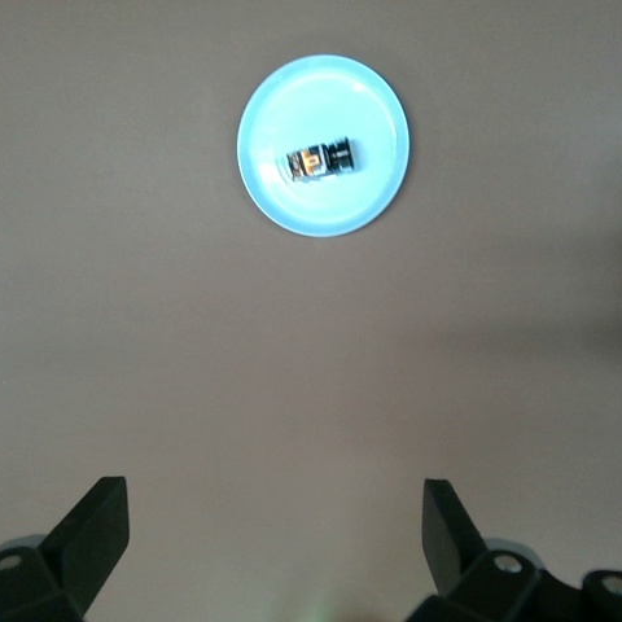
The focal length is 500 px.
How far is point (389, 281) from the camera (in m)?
0.57
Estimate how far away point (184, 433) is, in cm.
66.2
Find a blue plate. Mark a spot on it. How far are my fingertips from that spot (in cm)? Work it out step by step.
Where the fingertips would meet: at (275, 506), depth ≈ 16.4 cm
Blue plate: at (323, 207), depth ≈ 56.0 cm
Ahead = object depth - fingertip depth = 56.0 - 16.4 = 39.6 cm
Right of the fingertips ≈ 2.8 cm
Down from the fingertips ≈ -18.3 cm
Distance = √(ahead² + right² + down²) = √(39.6² + 2.8² + (-18.3)²) = 43.7 cm
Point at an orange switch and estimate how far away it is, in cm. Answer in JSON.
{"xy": [320, 160], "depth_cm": 52.0}
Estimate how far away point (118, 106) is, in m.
0.58
